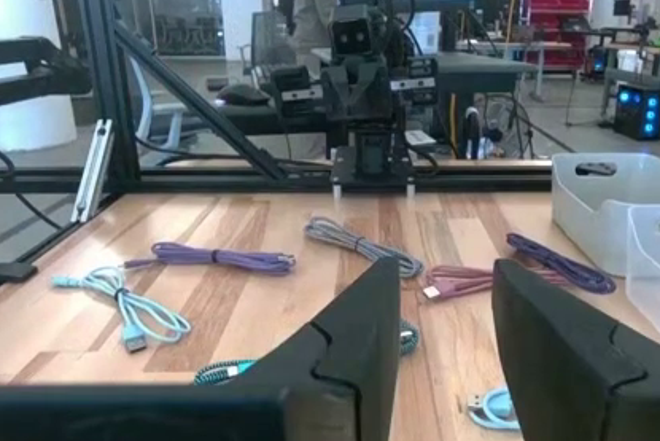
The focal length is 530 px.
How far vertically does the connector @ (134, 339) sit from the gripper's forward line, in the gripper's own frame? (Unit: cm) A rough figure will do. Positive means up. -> -19
